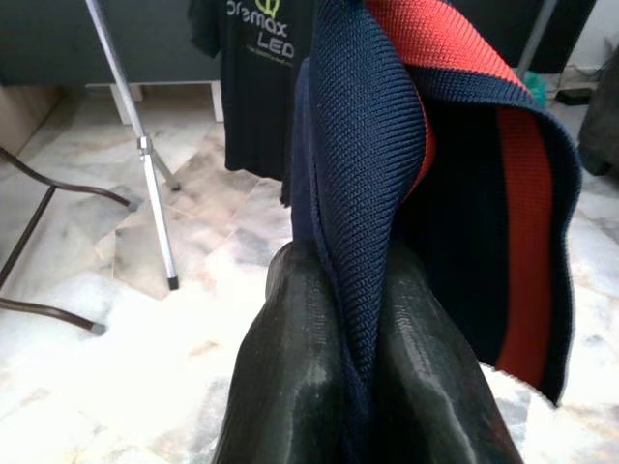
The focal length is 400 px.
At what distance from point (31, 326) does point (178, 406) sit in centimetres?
41.6

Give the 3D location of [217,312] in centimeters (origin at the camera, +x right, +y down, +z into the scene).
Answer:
(-23.6, 19.4, 94.2)

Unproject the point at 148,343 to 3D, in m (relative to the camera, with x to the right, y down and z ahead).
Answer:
(-0.376, 0.251, 0.877)

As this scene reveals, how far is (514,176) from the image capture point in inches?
3.03

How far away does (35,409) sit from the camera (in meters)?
0.771

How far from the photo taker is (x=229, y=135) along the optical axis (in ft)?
3.438

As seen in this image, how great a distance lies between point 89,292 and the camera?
3.170ft

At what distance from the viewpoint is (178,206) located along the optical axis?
1218mm

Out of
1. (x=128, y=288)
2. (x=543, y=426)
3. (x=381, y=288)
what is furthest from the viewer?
(x=128, y=288)

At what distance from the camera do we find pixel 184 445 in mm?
736

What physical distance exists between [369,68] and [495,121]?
28 millimetres

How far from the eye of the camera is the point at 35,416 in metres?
0.762

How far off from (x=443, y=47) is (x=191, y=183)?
4.316 ft

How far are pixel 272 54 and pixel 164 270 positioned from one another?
602mm

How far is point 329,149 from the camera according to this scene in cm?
6.8

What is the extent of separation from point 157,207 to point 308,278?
0.972m

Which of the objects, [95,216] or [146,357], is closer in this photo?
[146,357]

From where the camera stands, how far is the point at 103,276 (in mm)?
1003

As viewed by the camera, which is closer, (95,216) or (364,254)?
(364,254)

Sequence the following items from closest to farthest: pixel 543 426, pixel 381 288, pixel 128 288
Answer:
pixel 381 288 < pixel 543 426 < pixel 128 288

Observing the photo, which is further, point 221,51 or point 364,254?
point 221,51

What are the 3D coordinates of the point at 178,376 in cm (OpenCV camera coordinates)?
(-29.1, 30.7, 82.7)

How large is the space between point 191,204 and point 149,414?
2.109 feet
